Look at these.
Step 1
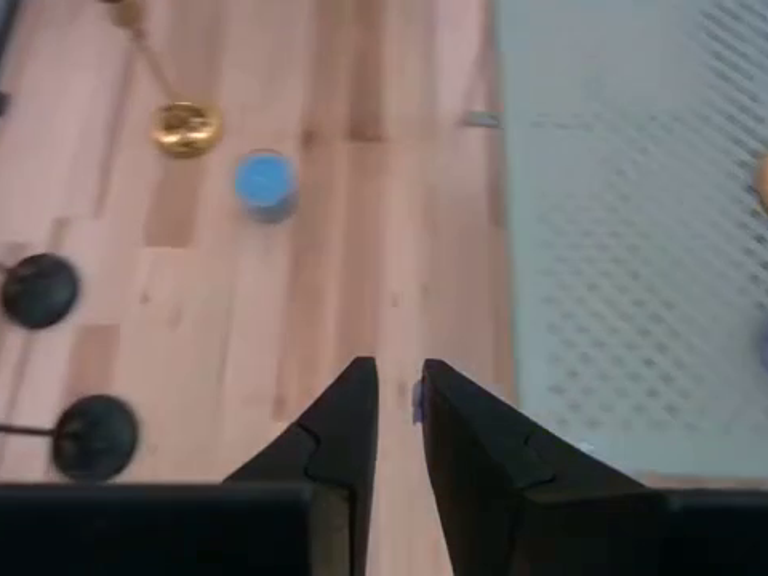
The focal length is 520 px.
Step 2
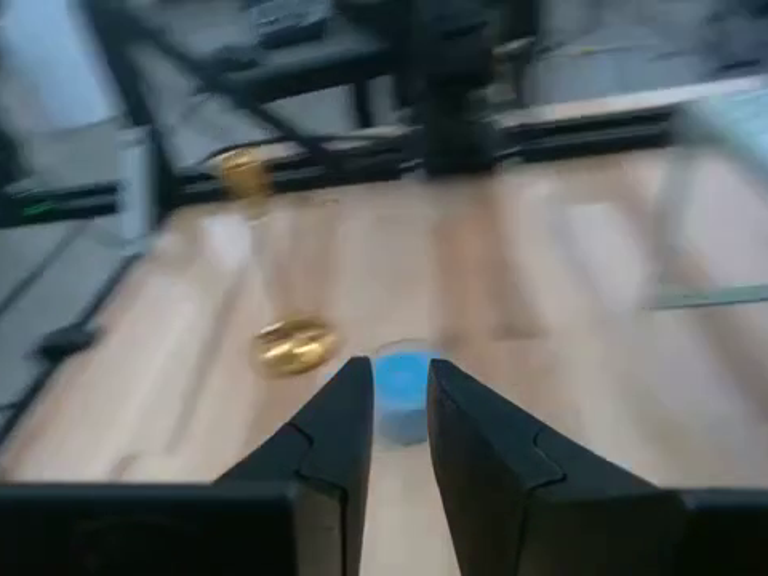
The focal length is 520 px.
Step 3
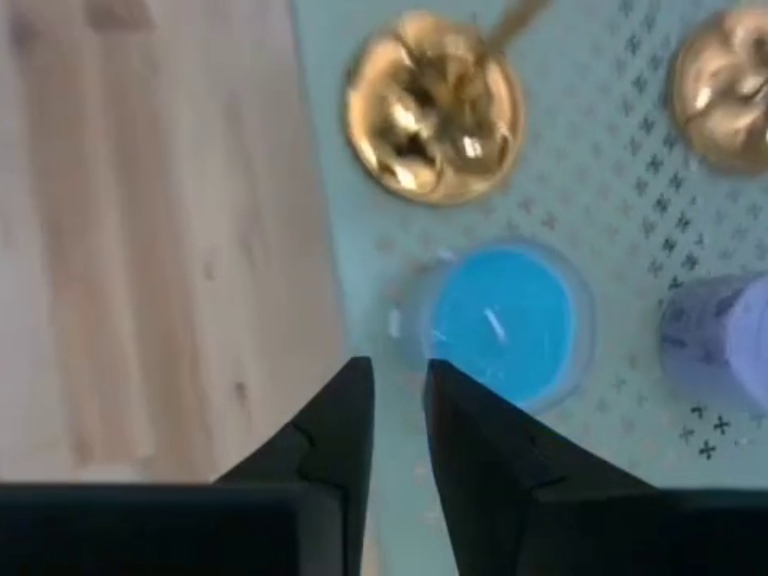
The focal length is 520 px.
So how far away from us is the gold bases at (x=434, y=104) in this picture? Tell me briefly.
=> Roughly 0.17m.
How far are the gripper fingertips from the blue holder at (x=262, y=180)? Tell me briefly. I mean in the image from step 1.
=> The gap is 0.36m.
